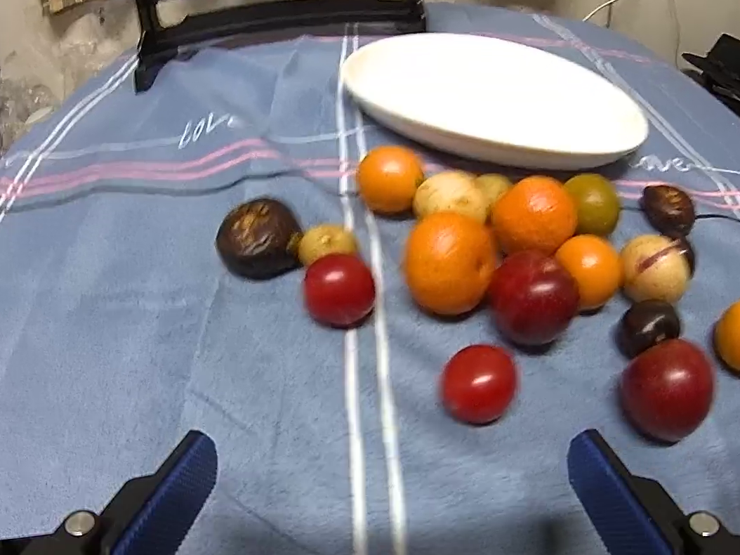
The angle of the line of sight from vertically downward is 43 degrees.
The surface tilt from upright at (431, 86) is 85 degrees.
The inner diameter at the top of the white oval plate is 9 inches.
